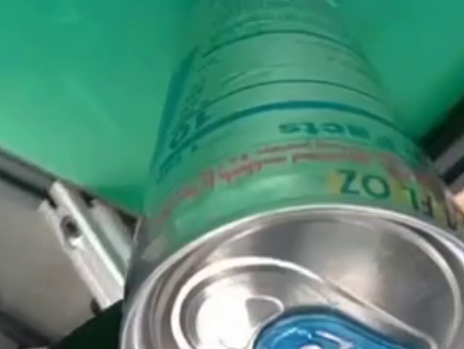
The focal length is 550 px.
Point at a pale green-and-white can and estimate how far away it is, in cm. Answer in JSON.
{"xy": [284, 162], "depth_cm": 7.0}
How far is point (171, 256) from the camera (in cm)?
6.6
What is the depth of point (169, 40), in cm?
19.4
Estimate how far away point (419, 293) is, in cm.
7.2
